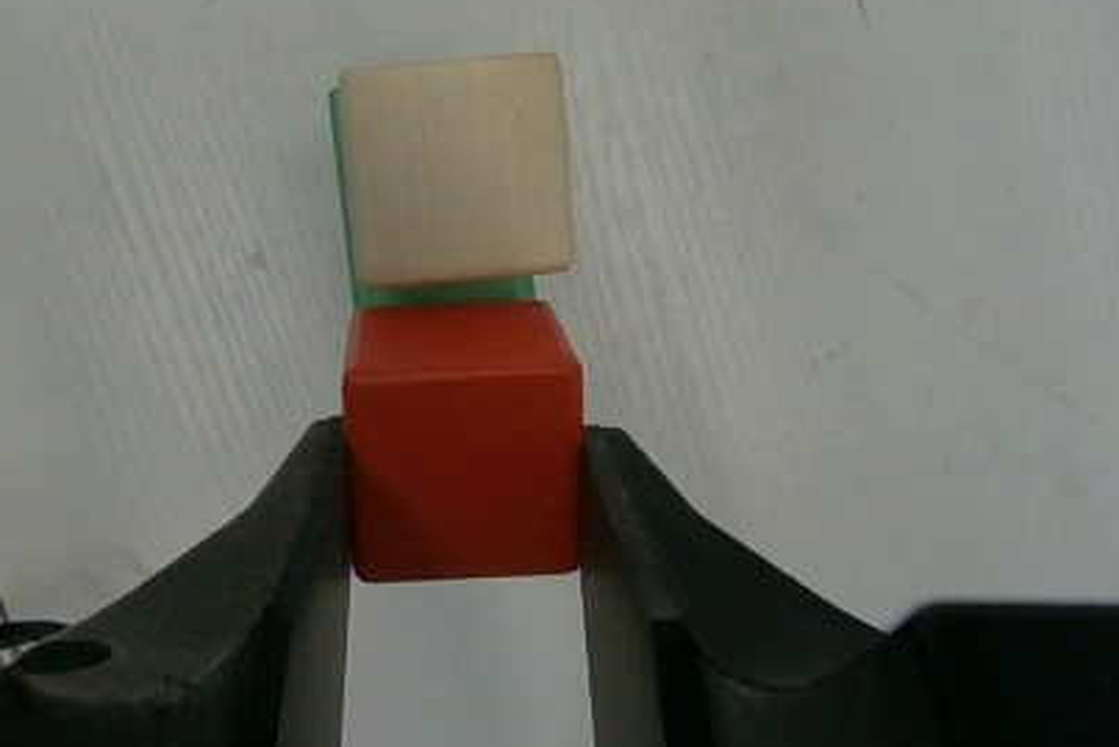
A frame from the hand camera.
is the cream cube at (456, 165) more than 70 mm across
no

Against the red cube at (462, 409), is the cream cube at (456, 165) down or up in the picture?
up

